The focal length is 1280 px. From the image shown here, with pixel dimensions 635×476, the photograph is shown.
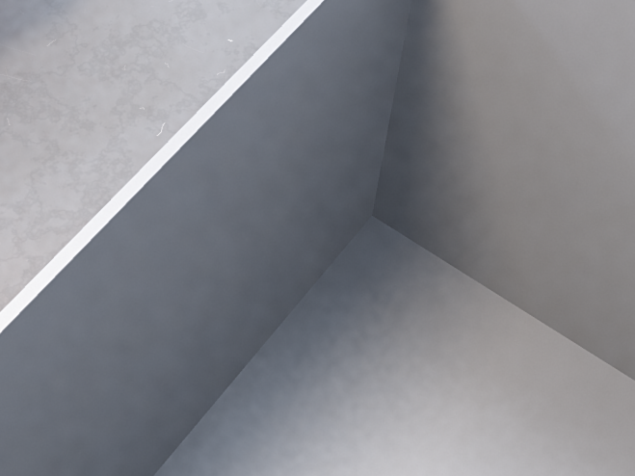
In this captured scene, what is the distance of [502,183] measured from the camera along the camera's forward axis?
55.5 centimetres

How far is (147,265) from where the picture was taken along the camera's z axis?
42.1 centimetres

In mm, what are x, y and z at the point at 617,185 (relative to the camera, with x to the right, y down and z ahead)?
(119, -21, 509)

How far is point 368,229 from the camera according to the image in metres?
0.636

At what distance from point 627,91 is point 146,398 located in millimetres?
215

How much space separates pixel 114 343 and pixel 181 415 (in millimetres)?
122

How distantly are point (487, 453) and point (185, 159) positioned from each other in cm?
24.6

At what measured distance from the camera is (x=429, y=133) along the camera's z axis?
56.1cm

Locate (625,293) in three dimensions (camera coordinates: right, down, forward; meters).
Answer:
(0.134, 0.024, 0.557)

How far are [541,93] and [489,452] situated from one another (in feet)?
0.567

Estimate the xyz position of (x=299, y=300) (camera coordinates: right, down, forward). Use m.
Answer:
(-0.009, 0.030, 0.610)

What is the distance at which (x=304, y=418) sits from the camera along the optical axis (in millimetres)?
581

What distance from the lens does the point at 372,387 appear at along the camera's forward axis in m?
0.591

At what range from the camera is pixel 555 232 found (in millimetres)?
557

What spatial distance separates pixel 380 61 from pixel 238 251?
97 mm

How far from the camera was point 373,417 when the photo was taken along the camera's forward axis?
0.584 metres

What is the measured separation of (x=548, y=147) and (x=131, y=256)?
0.638ft

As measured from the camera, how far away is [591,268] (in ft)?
1.835
